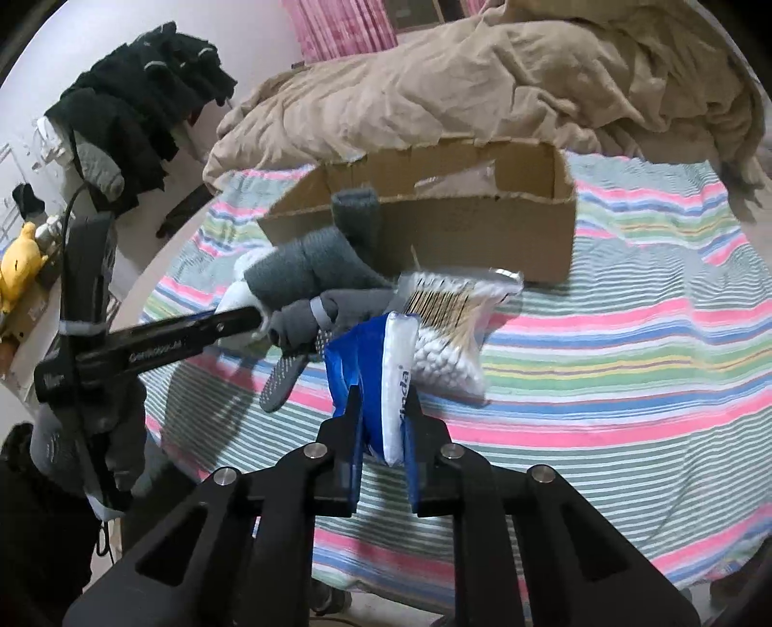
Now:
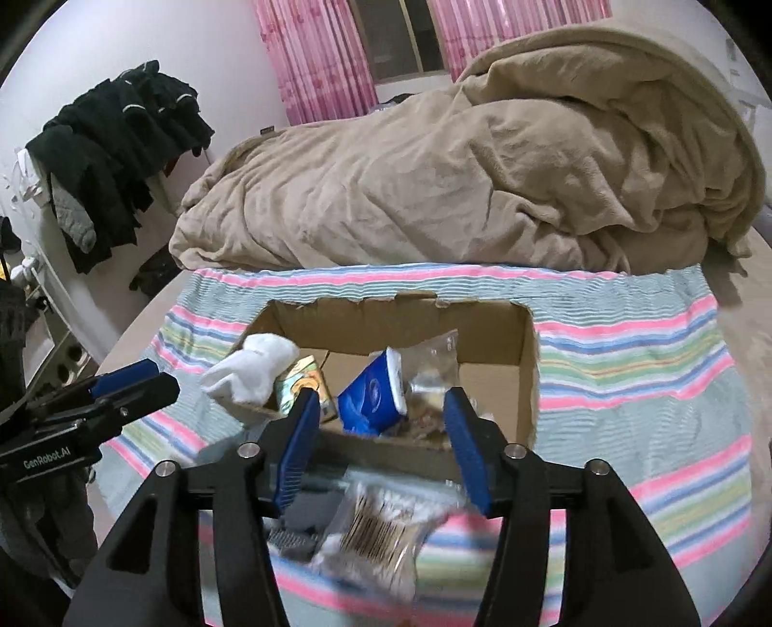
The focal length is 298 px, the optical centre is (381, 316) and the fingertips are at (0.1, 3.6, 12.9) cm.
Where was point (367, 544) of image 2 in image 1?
[429, 315]
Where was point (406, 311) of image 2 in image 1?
[449, 151]
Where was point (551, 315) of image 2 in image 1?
[576, 176]
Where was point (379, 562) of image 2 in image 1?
[443, 333]
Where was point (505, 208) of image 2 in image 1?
[527, 96]
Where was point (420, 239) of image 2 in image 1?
[454, 124]
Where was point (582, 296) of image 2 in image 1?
[603, 168]
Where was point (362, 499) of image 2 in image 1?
[420, 281]
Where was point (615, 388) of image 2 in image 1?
[641, 239]
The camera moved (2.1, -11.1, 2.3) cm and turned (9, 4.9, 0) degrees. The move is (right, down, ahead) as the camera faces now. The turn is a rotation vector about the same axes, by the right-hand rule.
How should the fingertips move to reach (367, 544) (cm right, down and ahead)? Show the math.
In image 1: (429, 315)
Lens distortion: too large to triangulate
Depth by eye ~ 13.9 cm
Right of the camera ~ -0.9 cm
Down from the camera ~ 13.6 cm
Offset = (right, down, depth) - fingertips = (-0.9, 13.6, 13.9) - (0.1, 3.6, 12.9) = (-1.0, 10.0, 1.0) cm
Between the fingers? no
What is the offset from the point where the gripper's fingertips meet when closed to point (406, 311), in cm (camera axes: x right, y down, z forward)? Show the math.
In image 1: (449, 151)
Lens distortion: too large to triangulate
Depth by eye ~ 25.1 cm
Right of the camera = (x - centre x) * depth / focal length = (406 - 381) * 25.1 / 298 = 2.1 cm
Down from the camera = (y - centre y) * depth / focal length = (311 - 316) * 25.1 / 298 = -0.4 cm
Offset = (right, down, depth) - fingertips = (2.1, -0.4, 25.1) - (0.1, 3.6, 12.9) = (2.0, -4.0, 12.2) cm
Between the fingers? no
